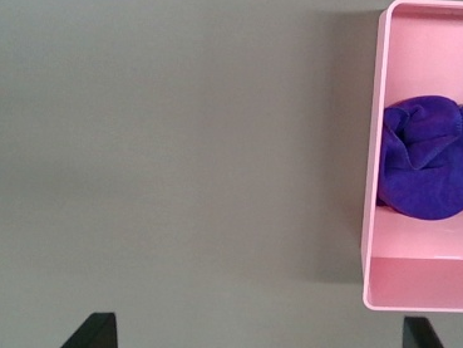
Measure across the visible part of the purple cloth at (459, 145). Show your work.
Physical span ≈ 12.0 cm
Endpoints: (454, 214), (462, 106)
Apparent span = √((462 − 454)² + (214 − 106)²) = 108 px
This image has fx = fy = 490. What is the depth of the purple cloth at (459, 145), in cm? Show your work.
Distance = focal length × physical span / apparent span = 490 × 12.0 / 108 = 54.4 cm
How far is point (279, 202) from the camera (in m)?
0.594
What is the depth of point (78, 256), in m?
0.616
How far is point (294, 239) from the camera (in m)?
0.608
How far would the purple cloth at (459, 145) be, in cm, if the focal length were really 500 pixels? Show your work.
Distance = focal length × physical span / apparent span = 500 × 12.0 / 108 = 55.6 cm
